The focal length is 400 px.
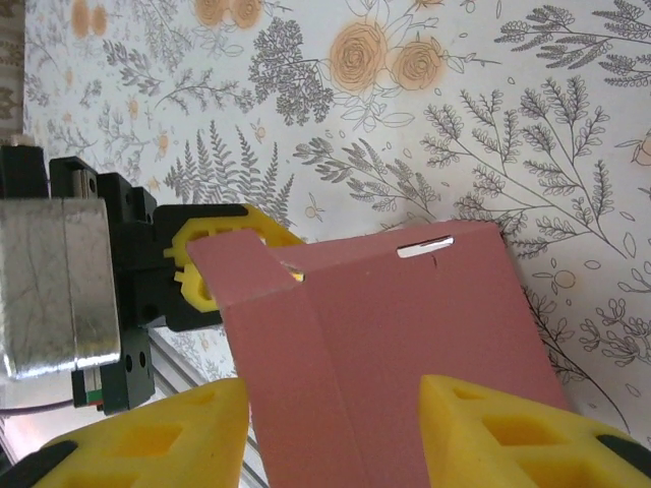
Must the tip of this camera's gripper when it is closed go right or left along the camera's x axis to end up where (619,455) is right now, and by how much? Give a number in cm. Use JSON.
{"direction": "right", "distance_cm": 4.2}

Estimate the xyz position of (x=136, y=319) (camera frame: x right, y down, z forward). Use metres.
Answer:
(-0.074, 0.029, 0.153)

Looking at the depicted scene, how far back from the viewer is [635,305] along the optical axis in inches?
7.10

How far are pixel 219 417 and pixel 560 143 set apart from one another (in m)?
0.192

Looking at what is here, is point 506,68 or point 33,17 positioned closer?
point 506,68

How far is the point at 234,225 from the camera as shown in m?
0.172

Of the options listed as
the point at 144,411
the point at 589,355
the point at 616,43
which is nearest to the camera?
the point at 144,411

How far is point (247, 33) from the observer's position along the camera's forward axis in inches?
11.46

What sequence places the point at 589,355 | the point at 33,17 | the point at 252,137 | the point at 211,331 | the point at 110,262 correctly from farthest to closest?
1. the point at 33,17
2. the point at 211,331
3. the point at 252,137
4. the point at 589,355
5. the point at 110,262

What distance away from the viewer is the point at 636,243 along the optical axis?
0.177m

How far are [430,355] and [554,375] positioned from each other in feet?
0.309

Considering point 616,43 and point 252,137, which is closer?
point 616,43

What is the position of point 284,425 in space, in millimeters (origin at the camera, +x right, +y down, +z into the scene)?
(-11, 45, 97)

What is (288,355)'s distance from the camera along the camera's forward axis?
0.103 m

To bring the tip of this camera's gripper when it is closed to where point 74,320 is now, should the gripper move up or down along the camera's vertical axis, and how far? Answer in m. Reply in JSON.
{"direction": "up", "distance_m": 0.018}

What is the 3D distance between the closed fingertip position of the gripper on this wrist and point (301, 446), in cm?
1.9

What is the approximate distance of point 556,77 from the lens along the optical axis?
18.6 cm

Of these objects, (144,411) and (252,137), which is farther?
(252,137)

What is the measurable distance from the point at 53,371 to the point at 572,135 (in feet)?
0.711

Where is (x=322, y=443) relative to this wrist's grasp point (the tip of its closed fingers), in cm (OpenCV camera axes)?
(-0.3, 1.7, 1.0)

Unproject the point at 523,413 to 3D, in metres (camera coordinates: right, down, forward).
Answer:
(0.035, 0.031, 0.071)

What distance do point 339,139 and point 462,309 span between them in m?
0.141

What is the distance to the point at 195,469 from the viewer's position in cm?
6.1

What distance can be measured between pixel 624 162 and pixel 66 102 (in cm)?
54.7

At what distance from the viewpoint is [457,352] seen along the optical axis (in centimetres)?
15.8

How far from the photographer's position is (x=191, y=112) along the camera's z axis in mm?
339

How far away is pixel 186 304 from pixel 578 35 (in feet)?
0.683
